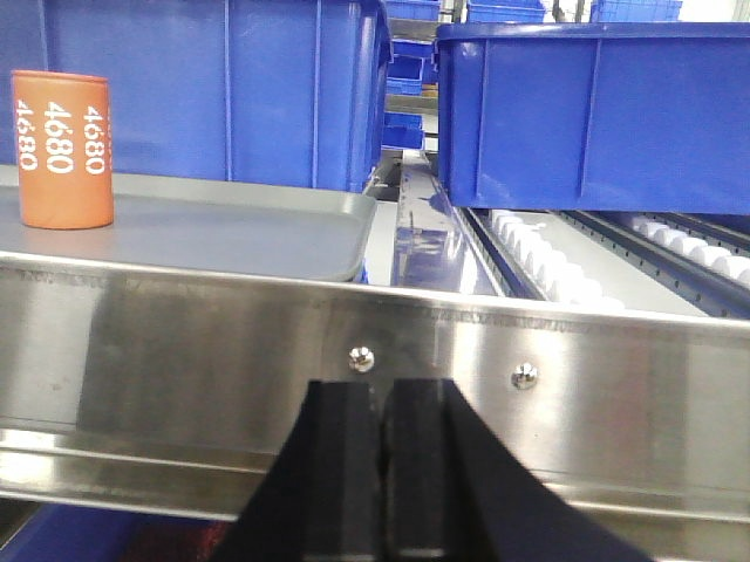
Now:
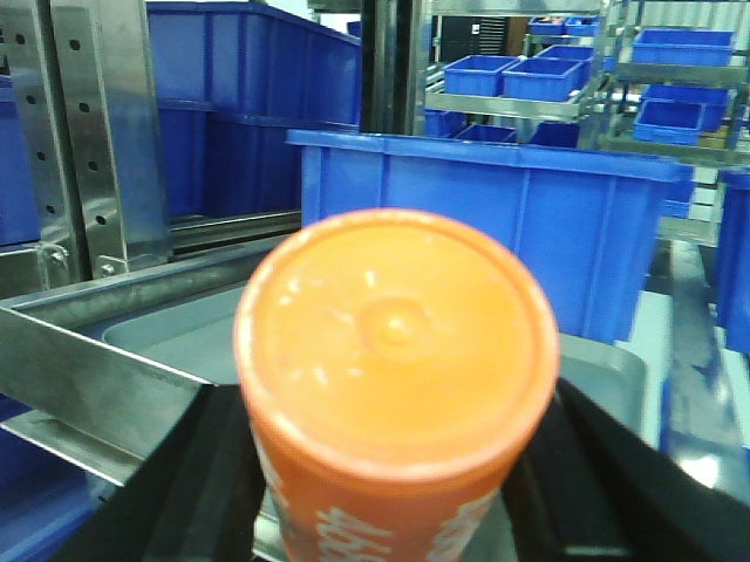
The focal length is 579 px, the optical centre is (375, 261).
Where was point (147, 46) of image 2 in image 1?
out of view
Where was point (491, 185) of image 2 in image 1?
[189, 20]
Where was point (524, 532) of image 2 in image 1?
on the gripper
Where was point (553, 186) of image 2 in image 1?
[259, 16]
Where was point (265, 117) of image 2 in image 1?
out of view
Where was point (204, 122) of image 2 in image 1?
out of view
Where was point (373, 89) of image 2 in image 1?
out of view
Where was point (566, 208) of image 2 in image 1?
[277, 42]
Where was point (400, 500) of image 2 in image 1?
moved
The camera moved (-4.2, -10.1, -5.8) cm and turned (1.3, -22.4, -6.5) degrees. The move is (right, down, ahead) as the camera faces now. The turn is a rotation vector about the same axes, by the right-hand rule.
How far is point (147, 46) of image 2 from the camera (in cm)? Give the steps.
Same point in image 1: out of view, so can't triangulate
Estimated depth: about 50.0 cm
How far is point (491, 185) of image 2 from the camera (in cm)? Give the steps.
Same point in image 1: (189, 20)
Lens distortion: small
Without the rotation = (189, 20) rotated by (-1.3, 22.4, 6.5) degrees = (448, 38)
Shift in y = 38 - 185 = -147 px
Pixels from centre = 38 - 261 = -223 px
Depth = (focal length * move down - pixels from centre * move ahead) / shift = (579 * (-10.1) - (-223) * (-5.8)) / (-147) = (-5847.9 - 1293.4) / (-147) = -7141.3 / (-147) = 48.6 cm
